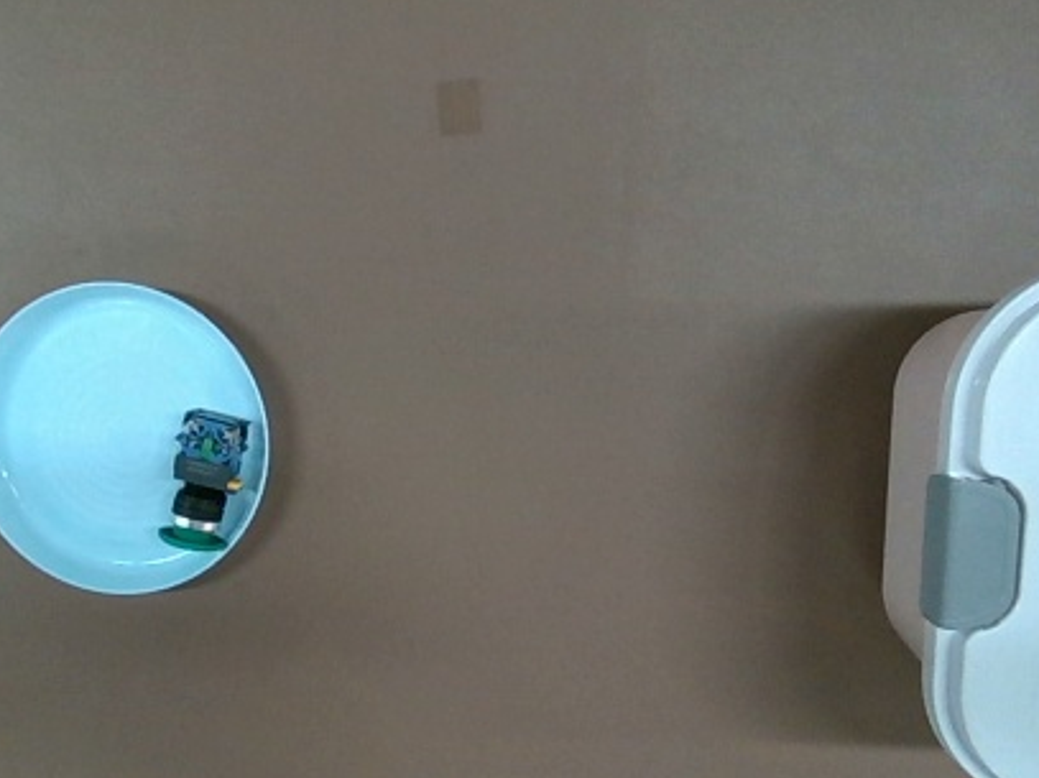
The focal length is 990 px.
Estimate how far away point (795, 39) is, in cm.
52.6
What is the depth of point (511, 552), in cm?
58.2
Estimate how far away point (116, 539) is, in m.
0.60
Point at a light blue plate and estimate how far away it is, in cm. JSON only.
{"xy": [88, 383], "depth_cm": 58.8}
